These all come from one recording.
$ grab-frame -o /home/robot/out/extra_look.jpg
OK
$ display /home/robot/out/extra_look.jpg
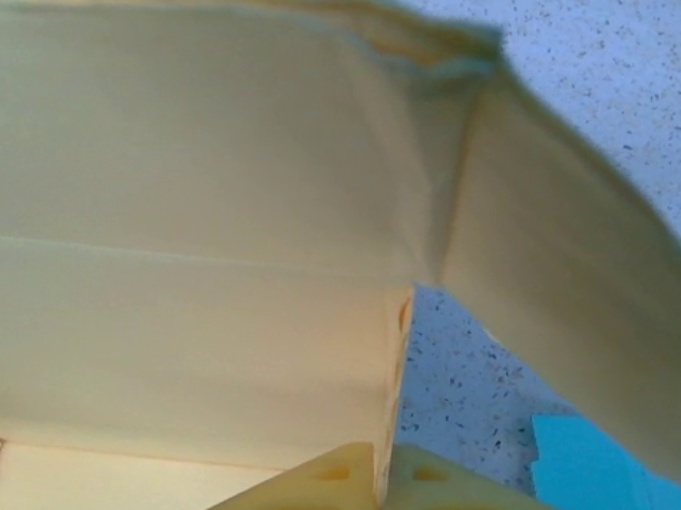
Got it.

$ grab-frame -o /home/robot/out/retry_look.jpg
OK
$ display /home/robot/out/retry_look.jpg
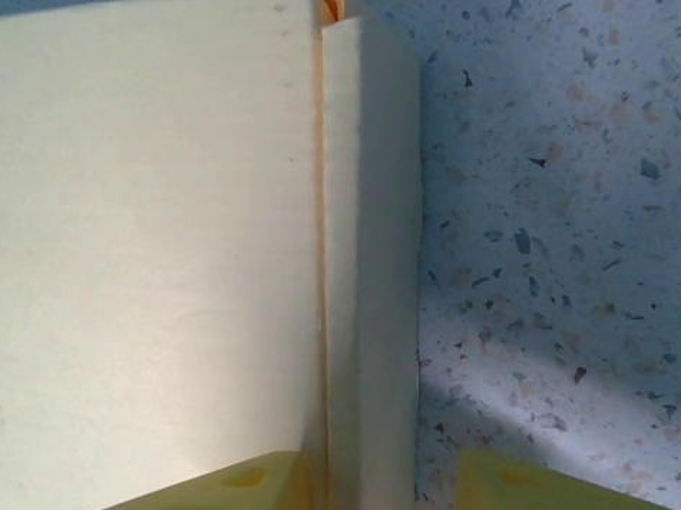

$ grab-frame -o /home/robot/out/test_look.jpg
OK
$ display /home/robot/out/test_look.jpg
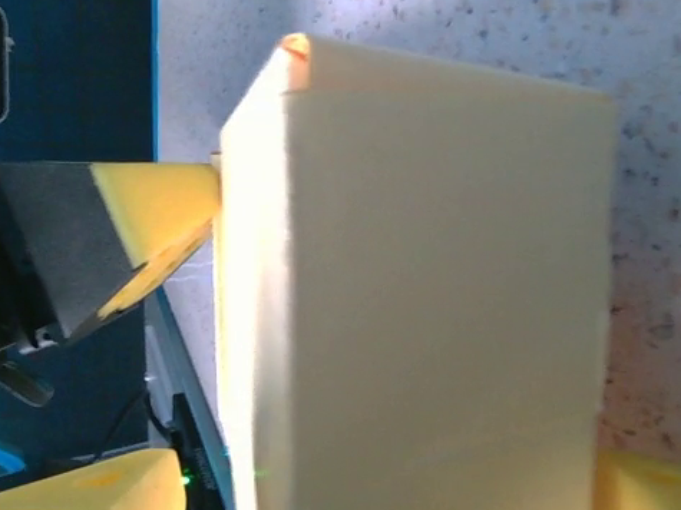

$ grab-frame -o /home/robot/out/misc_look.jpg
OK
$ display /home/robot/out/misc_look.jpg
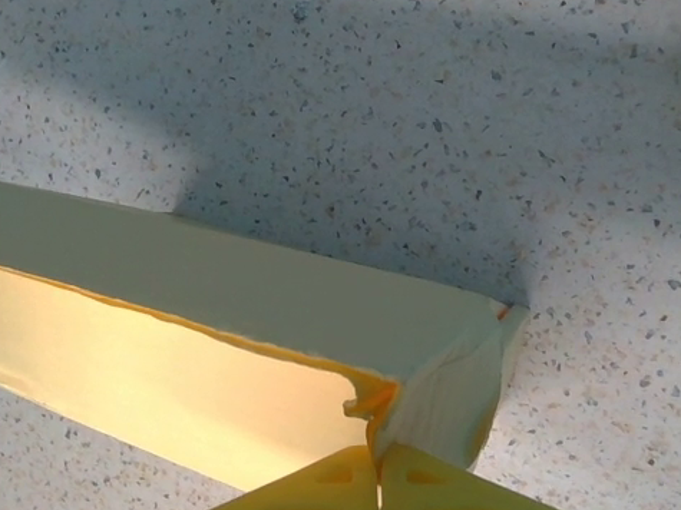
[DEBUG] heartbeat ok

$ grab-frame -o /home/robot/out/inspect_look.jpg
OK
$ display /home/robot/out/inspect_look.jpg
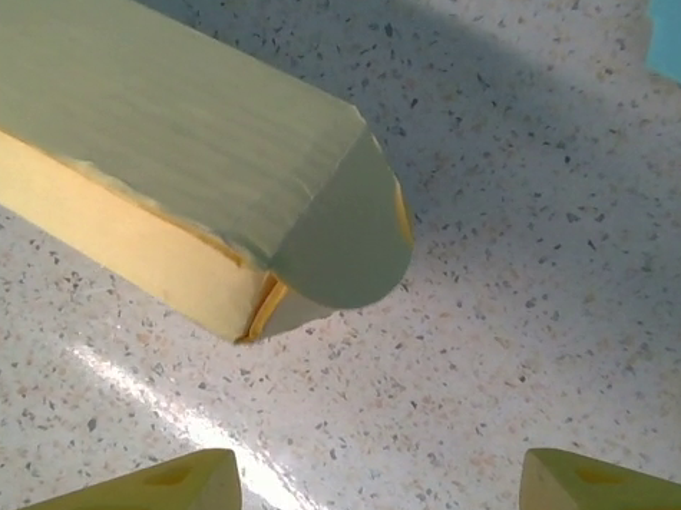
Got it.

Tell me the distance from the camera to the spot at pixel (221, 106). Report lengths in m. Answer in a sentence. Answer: The spot at pixel (221, 106) sits 0.106 m from the camera.
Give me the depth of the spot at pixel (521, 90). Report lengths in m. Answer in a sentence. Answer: The camera sees the spot at pixel (521, 90) at a depth of 0.203 m.
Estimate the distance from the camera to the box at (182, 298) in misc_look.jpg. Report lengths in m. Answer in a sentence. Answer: The camera is separated from the box at (182, 298) in misc_look.jpg by 0.113 m.
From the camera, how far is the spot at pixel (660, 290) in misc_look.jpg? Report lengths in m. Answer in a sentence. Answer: The spot at pixel (660, 290) in misc_look.jpg is at a depth of 0.180 m.
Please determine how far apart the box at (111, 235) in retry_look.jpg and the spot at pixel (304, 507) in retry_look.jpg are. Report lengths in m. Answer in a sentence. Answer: The distance from the box at (111, 235) in retry_look.jpg to the spot at pixel (304, 507) in retry_look.jpg is 0.058 m.
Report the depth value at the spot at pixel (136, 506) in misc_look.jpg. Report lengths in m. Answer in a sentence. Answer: The image puts the spot at pixel (136, 506) in misc_look.jpg at a depth of 0.259 m.
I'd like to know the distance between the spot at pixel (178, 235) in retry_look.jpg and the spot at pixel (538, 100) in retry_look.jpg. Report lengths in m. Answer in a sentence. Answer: The Euclidean distance from the spot at pixel (178, 235) in retry_look.jpg to the spot at pixel (538, 100) in retry_look.jpg measures 0.071 m.
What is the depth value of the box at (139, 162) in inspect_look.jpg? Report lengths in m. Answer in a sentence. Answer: The camera is separated from the box at (139, 162) in inspect_look.jpg by 0.098 m.
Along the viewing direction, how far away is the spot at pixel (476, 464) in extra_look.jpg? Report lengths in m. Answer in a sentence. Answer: From where the picture was taken, the spot at pixel (476, 464) in extra_look.jpg is about 0.200 m away.
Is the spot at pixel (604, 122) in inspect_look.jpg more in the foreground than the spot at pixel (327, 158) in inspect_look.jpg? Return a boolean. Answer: false
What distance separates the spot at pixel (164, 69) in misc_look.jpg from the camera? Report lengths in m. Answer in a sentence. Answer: The distance from the camera to the spot at pixel (164, 69) in misc_look.jpg comes out to 0.246 m.
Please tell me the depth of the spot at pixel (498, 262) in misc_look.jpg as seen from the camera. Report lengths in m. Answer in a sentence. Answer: The camera sees the spot at pixel (498, 262) in misc_look.jpg at a depth of 0.199 m.
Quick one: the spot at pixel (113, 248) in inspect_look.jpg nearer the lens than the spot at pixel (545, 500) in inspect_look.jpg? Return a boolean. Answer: false
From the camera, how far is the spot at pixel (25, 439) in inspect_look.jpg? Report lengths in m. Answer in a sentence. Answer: By my estimate, the spot at pixel (25, 439) in inspect_look.jpg is 0.229 m from the camera.
